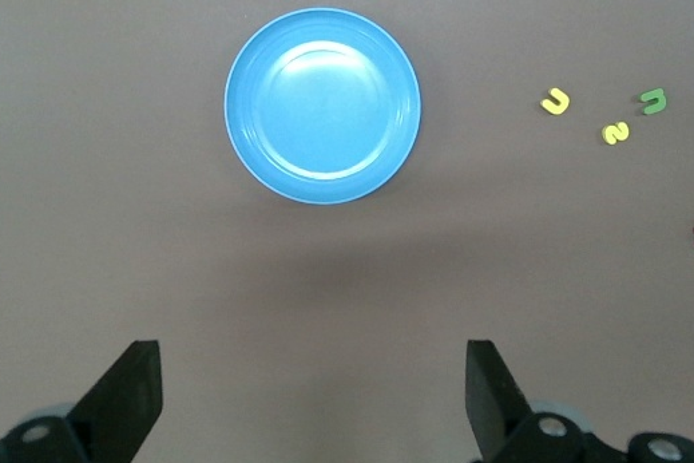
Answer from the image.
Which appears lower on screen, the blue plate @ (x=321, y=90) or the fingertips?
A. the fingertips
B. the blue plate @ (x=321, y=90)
A
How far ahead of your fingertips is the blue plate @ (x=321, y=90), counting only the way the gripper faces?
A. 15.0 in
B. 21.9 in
A
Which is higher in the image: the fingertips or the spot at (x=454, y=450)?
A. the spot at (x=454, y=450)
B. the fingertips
B
